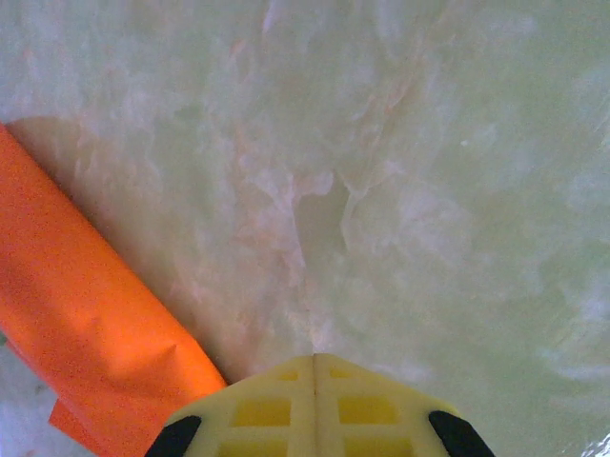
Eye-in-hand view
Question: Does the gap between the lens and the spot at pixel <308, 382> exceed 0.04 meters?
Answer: yes

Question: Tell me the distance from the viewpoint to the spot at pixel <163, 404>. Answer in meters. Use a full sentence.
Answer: In camera coordinates, the spot at pixel <163, 404> has a depth of 0.218 meters.

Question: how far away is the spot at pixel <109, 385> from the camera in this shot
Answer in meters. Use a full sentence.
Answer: From the lens, the spot at pixel <109, 385> is about 0.219 meters away.

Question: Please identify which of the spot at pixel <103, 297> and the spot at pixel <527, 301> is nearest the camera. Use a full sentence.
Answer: In this photo, of the spot at pixel <103, 297> and the spot at pixel <527, 301>, the one closer to the camera is the spot at pixel <527, 301>.

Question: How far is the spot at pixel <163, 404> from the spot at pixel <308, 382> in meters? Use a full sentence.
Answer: The vector from the spot at pixel <163, 404> to the spot at pixel <308, 382> has a length of 0.179 meters.

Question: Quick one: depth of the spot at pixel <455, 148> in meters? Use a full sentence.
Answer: The depth at the spot at pixel <455, 148> is 0.135 meters.

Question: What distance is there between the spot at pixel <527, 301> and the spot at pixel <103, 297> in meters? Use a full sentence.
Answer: The 3D distance between the spot at pixel <527, 301> and the spot at pixel <103, 297> comes to 0.233 meters.

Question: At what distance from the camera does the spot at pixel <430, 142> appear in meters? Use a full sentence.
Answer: In this image, the depth of the spot at pixel <430, 142> is roughly 0.139 meters.

